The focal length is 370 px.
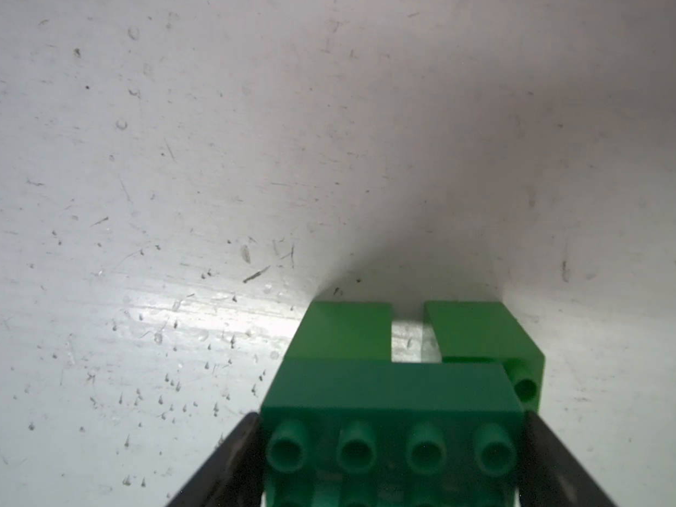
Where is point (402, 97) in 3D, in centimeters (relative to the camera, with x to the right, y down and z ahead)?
(2.3, -5.2, 12.4)

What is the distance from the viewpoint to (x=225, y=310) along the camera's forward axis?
15.2 centimetres

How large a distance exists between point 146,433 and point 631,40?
0.234 meters

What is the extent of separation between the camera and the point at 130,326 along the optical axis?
0.513ft

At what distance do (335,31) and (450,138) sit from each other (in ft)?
0.172

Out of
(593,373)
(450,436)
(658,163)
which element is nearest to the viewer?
(450,436)

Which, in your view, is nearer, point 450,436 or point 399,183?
point 450,436

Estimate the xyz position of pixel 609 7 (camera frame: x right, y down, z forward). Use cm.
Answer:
(9.5, -8.0, 10.9)

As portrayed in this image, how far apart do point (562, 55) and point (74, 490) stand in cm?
25.1

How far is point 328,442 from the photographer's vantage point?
3.46 inches

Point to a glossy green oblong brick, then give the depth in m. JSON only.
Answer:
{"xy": [393, 390], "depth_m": 0.090}

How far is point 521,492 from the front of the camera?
88mm

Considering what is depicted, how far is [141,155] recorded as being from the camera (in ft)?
0.451

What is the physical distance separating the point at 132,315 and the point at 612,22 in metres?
0.202

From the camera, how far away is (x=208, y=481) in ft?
0.257

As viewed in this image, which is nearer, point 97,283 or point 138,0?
point 138,0

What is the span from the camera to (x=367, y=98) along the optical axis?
12.5 centimetres

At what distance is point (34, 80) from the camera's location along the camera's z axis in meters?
0.134
